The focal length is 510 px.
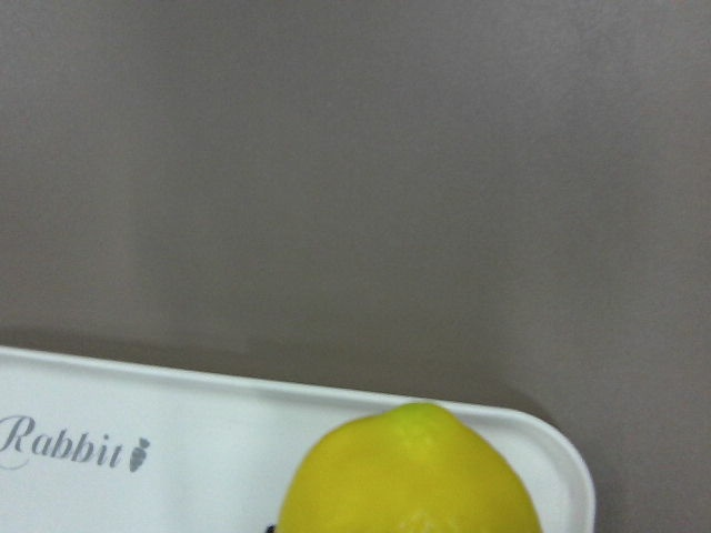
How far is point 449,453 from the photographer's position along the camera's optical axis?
0.141 meters

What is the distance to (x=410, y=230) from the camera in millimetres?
218

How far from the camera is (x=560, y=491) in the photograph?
0.207m

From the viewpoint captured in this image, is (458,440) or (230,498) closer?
(458,440)

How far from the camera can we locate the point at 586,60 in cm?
20.5

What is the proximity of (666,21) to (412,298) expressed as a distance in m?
0.148

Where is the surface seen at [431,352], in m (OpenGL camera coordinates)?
(0.032, -0.037, -0.217)

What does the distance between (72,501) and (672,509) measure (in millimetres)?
264

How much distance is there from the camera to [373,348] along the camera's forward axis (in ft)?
0.727

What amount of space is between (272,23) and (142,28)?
6.3cm

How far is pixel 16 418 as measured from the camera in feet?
0.812

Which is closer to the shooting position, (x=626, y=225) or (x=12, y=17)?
(x=626, y=225)

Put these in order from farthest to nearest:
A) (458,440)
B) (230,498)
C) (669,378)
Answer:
(230,498), (669,378), (458,440)

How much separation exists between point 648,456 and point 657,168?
11.4 cm

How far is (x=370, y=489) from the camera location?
0.132m

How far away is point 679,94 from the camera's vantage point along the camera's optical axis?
199 mm

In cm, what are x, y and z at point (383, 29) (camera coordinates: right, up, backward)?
(1.1, 10.0, -21.9)

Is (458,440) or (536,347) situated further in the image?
(536,347)

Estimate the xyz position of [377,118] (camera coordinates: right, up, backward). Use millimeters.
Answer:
(9, 63, -220)

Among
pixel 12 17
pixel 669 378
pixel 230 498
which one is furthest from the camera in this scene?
pixel 12 17

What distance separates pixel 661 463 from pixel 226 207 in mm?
210

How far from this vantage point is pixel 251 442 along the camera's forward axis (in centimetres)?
22.9

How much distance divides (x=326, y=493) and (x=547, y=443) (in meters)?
0.107
